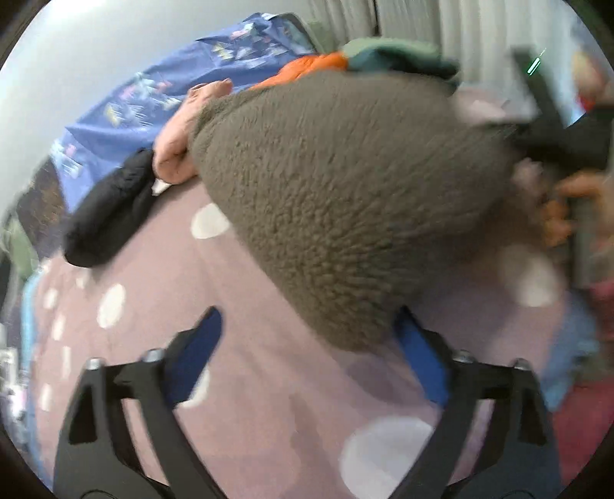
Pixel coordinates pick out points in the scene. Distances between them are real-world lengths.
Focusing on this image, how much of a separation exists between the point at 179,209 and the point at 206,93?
0.214 meters

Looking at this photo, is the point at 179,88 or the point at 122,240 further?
the point at 179,88

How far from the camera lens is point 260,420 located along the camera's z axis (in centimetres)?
13.5

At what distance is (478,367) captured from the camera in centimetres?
5.9

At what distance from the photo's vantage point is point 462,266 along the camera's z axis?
6.93 inches

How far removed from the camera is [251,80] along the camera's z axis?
89.0cm

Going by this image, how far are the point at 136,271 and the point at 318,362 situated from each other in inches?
10.77

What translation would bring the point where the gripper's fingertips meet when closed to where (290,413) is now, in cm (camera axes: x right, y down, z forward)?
(-1.2, 8.3, 0.5)

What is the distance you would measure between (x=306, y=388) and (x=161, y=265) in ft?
0.747

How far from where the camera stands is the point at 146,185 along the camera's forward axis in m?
0.330

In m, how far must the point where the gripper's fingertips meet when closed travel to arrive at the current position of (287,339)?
0.059

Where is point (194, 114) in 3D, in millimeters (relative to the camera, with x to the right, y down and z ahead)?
(-193, -221, 326)

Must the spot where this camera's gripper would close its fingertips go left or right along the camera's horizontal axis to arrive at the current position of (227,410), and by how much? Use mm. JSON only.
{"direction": "left", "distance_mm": 62}

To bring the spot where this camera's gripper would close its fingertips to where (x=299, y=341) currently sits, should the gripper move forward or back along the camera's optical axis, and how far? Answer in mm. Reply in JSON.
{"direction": "forward", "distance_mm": 39}

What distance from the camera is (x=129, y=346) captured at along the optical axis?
19.2 cm

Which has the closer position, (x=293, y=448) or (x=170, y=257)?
(x=293, y=448)

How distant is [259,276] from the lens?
0.705ft

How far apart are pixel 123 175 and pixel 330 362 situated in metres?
0.424

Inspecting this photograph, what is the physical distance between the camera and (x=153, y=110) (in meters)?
0.760

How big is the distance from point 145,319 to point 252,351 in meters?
0.144

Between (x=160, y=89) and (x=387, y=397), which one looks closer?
(x=387, y=397)

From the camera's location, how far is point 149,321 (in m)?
0.208

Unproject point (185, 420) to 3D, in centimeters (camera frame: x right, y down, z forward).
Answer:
(-10.3, 14.7, 13.8)

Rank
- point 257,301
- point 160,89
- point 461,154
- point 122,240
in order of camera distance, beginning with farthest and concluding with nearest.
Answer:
point 160,89 > point 122,240 > point 257,301 > point 461,154

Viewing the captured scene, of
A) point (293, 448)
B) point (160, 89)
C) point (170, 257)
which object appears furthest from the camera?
point (160, 89)

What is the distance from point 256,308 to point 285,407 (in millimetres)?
88

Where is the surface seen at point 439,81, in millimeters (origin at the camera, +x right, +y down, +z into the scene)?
(282, -351, 359)
